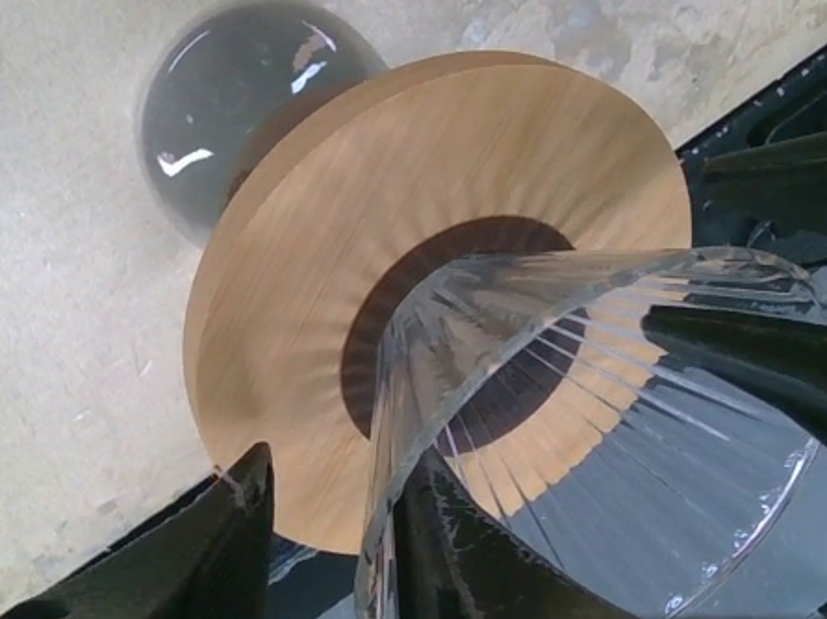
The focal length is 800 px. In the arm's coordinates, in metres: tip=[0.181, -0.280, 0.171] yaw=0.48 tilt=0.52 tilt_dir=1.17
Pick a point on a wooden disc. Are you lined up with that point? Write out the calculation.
Wooden disc: pixel (483, 134)
Going straight down, the gripper lands at: (313, 404)
Error right in the image ≈ 0.034 m
Error up in the image ≈ 0.053 m
Image right, in the arm's axes = (cos(yaw), sin(yaw)) = (cos(0.48), sin(0.48)) = (0.887, 0.462)
Image up, in the arm's axes = (-sin(yaw), cos(yaw)) = (-0.462, 0.887)
Move = error right · image right + error up · image up = 0.034 · (0.887, 0.462) + 0.053 · (-0.462, 0.887) = (0.006, 0.063) m
Target = tip + move = (0.181, -0.280) + (0.006, 0.063) = (0.187, -0.217) m
Length of the move = √(0.006² + 0.063²) = 0.063 m
Lined up (within 0.02 m)? 0.063 ≥ 0.02, so no
